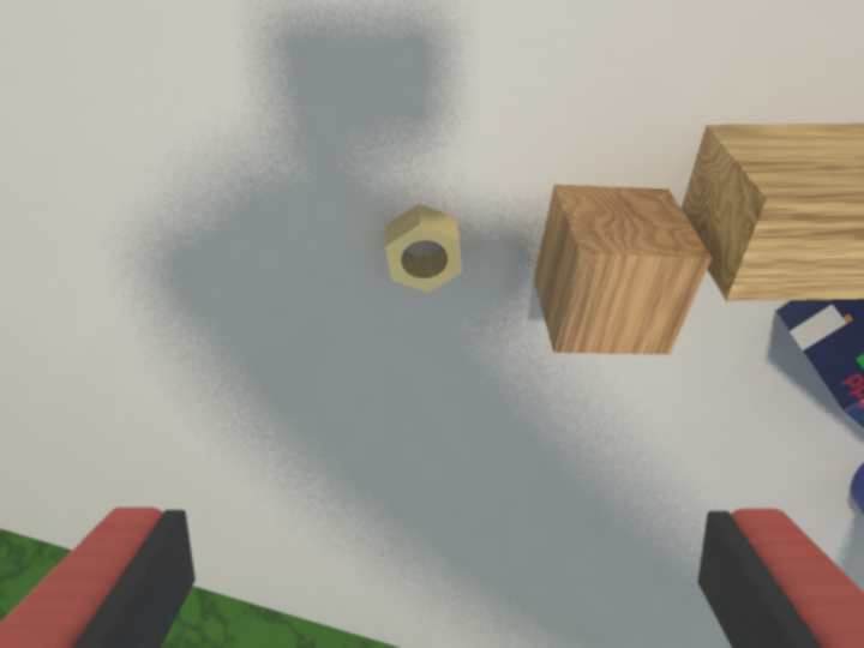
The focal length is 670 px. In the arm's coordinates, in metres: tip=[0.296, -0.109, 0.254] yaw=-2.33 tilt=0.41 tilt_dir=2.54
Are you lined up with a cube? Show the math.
Cube: pixel (617, 270)
Where the gripper would land: (405, 34)
Error right in the image ≈ 0.061 m
Error up in the image ≈ -0.059 m
Image right, in the arm's axes = (cos(yaw), sin(yaw)) = (cos(-2.33), sin(-2.33)) = (-0.688, -0.725)
Image up, in the arm's axes = (-sin(yaw), cos(yaw)) = (0.725, -0.688)
Move = error right × image right + error up × image up = 0.061 × (-0.688, -0.725) + (-0.059) × (0.725, -0.688) = (-0.085, -0.004) m
Target = tip + move = (0.296, -0.109) + (-0.085, -0.004) = (0.211, -0.113) m
Distance to move = √((-0.085)² + (-0.004)²) = 0.085 m
Lined up (within 0.02 m)? 0.085 ≥ 0.02, so no
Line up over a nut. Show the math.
Nut: pixel (427, 265)
Where the gripper would land: (405, 34)
Error right in the image ≈ 0.004 m
Error up in the image ≈ -0.081 m
Image right, in the arm's axes = (cos(yaw), sin(yaw)) = (cos(-2.33), sin(-2.33)) = (-0.688, -0.725)
Image up, in the arm's axes = (-sin(yaw), cos(yaw)) = (0.725, -0.688)
Move = error right × image right + error up × image up = 0.004 × (-0.688, -0.725) + (-0.081) × (0.725, -0.688) = (-0.061, 0.053) m
Target = tip + move = (0.296, -0.109) + (-0.061, 0.053) = (0.235, -0.056) m
Distance to move = √((-0.061)² + 0.053²) = 0.081 m
Lined up before the move (within 0.02 m)? 0.081 ≥ 0.02, so no
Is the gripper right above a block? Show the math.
Block: pixel (781, 210)
Where the gripper would land: (405, 34)
Error right in the image ≈ 0.104 m
Error up in the image ≈ -0.037 m
Image right, in the arm's axes = (cos(yaw), sin(yaw)) = (cos(-2.33), sin(-2.33)) = (-0.688, -0.725)
Image up, in the arm's axes = (-sin(yaw), cos(yaw)) = (0.725, -0.688)
Move = error right × image right + error up × image up = 0.104 × (-0.688, -0.725) + (-0.037) × (0.725, -0.688) = (-0.098, -0.050) m
Target = tip + move = (0.296, -0.109) + (-0.098, -0.050) = (0.198, -0.159) m
Distance to move = √((-0.098)² + (-0.050)²) = 0.110 m
Lined up (within 0.02 m)? 0.110 ≥ 0.02, so no
